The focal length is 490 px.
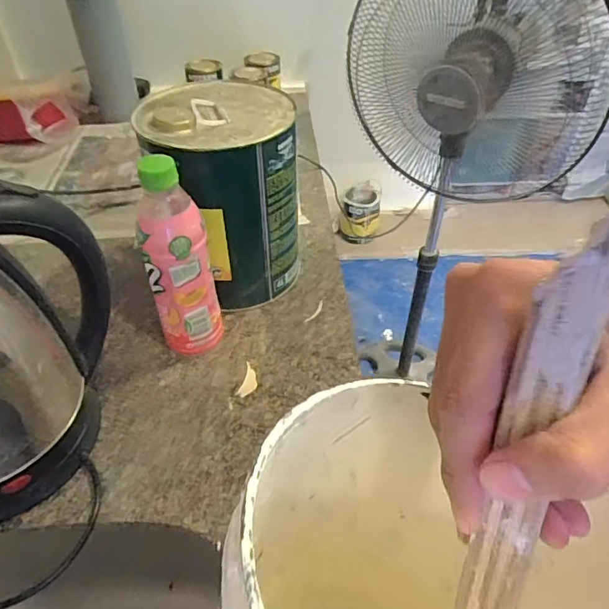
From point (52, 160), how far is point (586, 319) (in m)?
0.881

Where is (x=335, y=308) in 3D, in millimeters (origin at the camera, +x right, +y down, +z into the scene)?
(36, 5, 577)

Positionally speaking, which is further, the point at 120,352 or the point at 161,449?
the point at 120,352

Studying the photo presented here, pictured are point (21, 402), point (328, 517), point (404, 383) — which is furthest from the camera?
point (21, 402)

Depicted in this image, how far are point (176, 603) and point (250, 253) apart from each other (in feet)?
1.250

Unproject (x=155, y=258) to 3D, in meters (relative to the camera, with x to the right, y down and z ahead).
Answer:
(-0.130, -0.040, 0.426)

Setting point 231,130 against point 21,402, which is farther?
point 231,130

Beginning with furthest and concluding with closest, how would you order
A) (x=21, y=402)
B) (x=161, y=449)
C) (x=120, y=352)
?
(x=120, y=352)
(x=161, y=449)
(x=21, y=402)

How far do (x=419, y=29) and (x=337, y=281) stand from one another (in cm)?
48.7

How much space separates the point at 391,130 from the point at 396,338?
956 mm

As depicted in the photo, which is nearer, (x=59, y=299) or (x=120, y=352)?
(x=120, y=352)

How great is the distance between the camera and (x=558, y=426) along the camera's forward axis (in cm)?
14.1

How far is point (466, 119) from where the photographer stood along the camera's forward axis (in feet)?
2.574

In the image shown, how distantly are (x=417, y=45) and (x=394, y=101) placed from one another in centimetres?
13.1

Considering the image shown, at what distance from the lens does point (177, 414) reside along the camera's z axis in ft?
1.543

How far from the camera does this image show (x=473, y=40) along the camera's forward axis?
77.2 cm

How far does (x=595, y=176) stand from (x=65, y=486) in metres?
2.790

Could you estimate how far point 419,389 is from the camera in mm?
245

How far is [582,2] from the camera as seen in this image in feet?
5.316

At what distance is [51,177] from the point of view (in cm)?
79.7

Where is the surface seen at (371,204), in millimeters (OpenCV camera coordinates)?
(294, -435, 2123)

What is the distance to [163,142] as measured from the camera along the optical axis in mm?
440

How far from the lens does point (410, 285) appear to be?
2022mm
